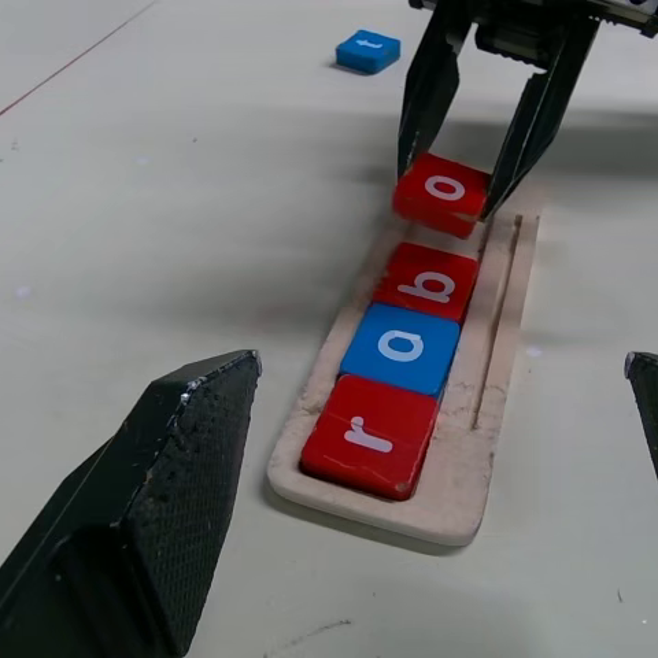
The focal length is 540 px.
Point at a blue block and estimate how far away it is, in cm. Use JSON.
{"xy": [402, 348], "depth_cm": 17.4}
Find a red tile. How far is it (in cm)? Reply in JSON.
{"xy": [369, 439], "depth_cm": 15.2}
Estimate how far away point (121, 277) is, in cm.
20.4
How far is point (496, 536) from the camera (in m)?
0.143
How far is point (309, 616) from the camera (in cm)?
13.0
